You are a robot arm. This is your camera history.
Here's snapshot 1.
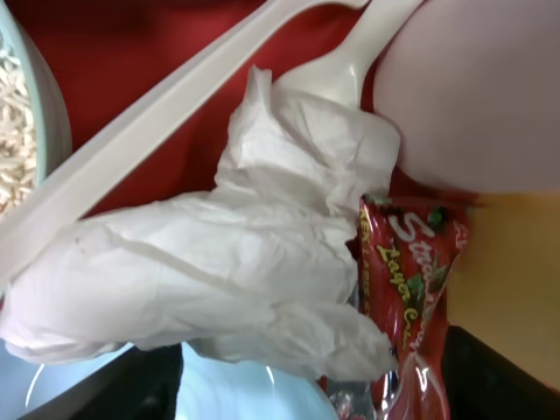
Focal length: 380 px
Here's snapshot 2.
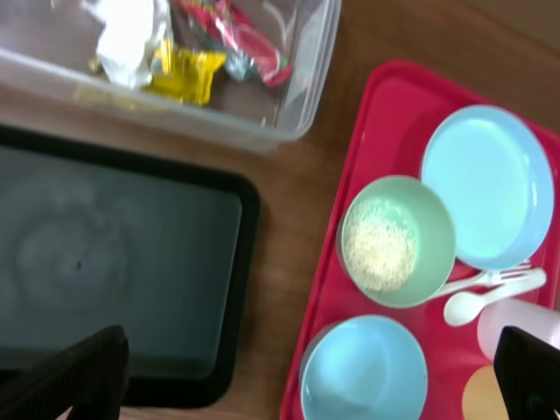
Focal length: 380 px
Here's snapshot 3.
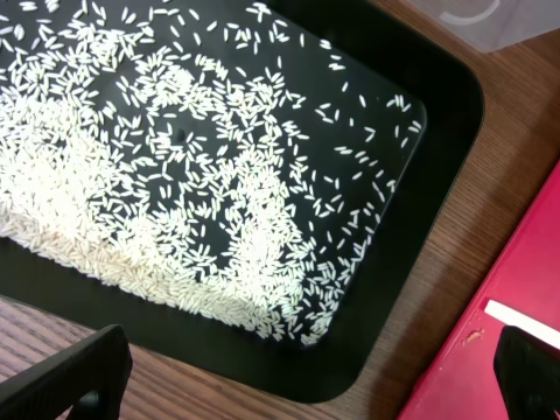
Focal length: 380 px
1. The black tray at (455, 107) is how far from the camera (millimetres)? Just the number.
195
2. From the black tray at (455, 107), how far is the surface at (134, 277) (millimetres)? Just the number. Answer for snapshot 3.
194
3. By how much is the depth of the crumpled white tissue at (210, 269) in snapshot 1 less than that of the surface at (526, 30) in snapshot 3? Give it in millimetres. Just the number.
99
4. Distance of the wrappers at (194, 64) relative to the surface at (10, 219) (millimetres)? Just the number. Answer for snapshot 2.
191
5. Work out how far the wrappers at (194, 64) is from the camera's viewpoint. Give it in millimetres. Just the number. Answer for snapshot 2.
331
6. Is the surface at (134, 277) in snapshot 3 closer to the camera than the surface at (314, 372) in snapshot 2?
yes
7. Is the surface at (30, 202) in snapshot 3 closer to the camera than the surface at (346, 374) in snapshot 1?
no
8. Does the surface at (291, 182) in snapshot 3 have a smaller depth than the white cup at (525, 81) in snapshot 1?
no
